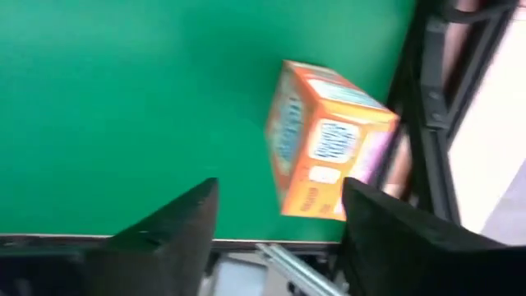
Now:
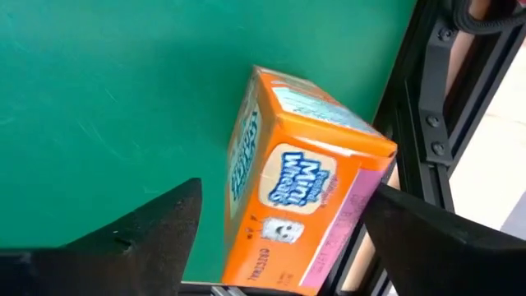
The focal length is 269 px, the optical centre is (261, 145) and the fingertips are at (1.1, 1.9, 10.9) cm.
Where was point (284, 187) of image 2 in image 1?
[325, 146]
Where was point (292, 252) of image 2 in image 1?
[331, 189]
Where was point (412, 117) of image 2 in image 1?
[416, 92]
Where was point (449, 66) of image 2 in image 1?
[446, 48]
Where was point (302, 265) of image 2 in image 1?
[336, 198]
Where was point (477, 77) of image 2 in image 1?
[472, 56]
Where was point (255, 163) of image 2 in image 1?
[301, 133]
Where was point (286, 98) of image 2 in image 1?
[320, 88]
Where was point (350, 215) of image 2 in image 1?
[369, 163]
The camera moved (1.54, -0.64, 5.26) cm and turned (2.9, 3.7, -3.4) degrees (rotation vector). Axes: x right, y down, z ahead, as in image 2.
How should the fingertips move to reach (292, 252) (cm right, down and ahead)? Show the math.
In image 1: (331, 189)
Lens distortion: small
With the camera's turn undone = (331, 189) rotated by (-2.9, -3.7, 3.4) degrees = (310, 206)
Shift in y = 206 - 252 = -46 px
Pixels from centre = 206 - 145 = 61 px
Depth = (focal length × move down - pixels from centre × move ahead) / shift = (269 × (-0.64) - 61 × 5.26) / (-46) = (-172.16 - 320.86) / (-46) = -493.02 / (-46) = 10.7 cm
Right of the camera = (x - centre x) × depth / focal length = (292 - 261) × 10.7 / 269 = 1.2 cm
Down from the camera = (y - centre y) × depth / focal length = (252 - 145) × 10.7 / 269 = 4.3 cm
From the fingertips = (right, down, depth) - fingertips = (1.2, 4.3, 10.7) - (1.1, 1.9, 10.9) = (0.1, 2.4, -0.2) cm
Between the fingers? no
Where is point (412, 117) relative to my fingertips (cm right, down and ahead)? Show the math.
In image 1: (416, 92)
Lens distortion: small
With the camera's turn undone = (416, 92) rotated by (-2.9, -3.7, 3.4) degrees = (395, 116)
Shift in x = 395 - 412 = -17 px
Pixels from centre = 395 - 261 = 134 px
Depth = (focal length × move right - pixels from centre × move ahead) / shift = (269 × 1.54 - 134 × 5.26) / (-17) = (414.26 - 704.84) / (-17) = -290.58 / (-17) = 17.1 cm
Right of the camera ≈ 9.8 cm
Down from the camera ≈ -1.8 cm
From the fingertips = (right, down, depth) - fingertips = (9.8, -1.8, 17.1) - (1.1, 1.9, 10.9) = (8.7, -3.7, 6.2) cm
Between the fingers? no
